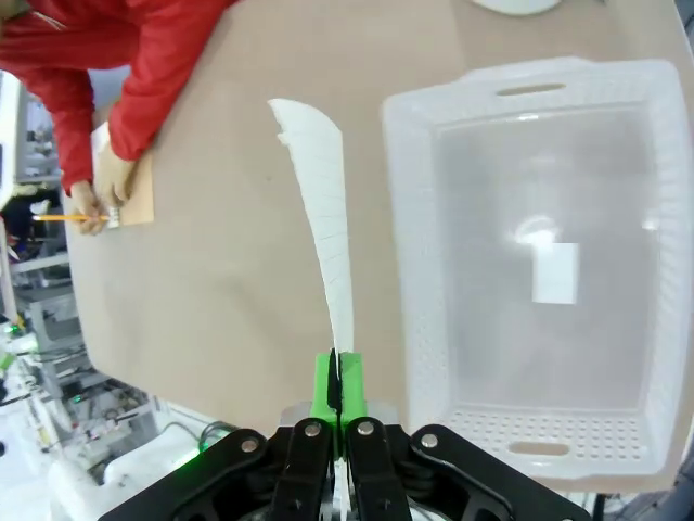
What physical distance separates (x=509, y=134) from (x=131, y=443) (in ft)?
12.240

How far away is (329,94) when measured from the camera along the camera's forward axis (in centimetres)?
38.0

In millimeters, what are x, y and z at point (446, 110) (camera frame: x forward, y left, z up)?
(284, -77, 124)

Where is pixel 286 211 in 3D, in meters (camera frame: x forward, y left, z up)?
(0.433, 0.068, 0.065)

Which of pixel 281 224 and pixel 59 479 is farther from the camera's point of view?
pixel 59 479

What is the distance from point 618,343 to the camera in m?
0.271

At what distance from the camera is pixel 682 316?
194 millimetres

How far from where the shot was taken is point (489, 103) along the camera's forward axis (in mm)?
264

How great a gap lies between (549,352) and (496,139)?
0.612ft

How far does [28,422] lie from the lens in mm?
1785

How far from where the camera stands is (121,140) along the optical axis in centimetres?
51.4

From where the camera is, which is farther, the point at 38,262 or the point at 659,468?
the point at 38,262

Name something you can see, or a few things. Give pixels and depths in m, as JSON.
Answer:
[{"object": "small white slip", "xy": [555, 271], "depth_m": 0.294}]

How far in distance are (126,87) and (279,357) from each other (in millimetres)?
445

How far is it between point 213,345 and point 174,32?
1.450 ft

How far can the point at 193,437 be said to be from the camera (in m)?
0.890

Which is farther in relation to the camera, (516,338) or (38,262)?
(38,262)

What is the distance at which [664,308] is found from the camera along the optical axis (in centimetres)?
23.9
